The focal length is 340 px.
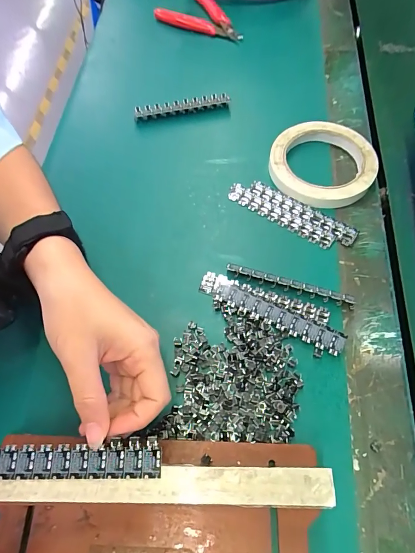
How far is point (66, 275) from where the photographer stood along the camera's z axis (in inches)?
8.60

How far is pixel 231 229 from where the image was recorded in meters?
0.333

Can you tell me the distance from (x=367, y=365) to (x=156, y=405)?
16.9 centimetres

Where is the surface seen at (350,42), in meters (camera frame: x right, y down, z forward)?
(0.188, -0.303, 0.495)

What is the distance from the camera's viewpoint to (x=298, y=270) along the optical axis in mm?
308

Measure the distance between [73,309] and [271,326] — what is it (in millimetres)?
150

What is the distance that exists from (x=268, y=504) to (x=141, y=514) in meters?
0.085

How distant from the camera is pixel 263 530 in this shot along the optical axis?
199 millimetres

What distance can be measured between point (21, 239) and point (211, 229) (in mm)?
163

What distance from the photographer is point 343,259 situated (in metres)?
0.317

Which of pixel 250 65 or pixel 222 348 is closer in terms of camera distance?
pixel 222 348

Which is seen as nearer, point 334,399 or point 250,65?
point 334,399

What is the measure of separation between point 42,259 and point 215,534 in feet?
0.680

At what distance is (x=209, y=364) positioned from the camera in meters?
0.259

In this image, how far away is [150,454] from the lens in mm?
195

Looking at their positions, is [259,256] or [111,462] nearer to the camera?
[111,462]

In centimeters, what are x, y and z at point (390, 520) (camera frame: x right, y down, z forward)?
(12.0, 16.1, 21.0)

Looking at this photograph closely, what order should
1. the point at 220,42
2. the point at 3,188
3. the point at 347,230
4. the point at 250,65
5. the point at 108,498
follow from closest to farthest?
the point at 108,498, the point at 3,188, the point at 347,230, the point at 220,42, the point at 250,65

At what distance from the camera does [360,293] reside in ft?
0.977

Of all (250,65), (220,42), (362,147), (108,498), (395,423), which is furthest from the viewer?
(250,65)

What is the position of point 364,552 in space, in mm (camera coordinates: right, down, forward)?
(100, 176, 201)

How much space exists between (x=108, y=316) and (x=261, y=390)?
12.4cm

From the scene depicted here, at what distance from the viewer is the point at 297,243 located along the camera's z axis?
12.75 inches
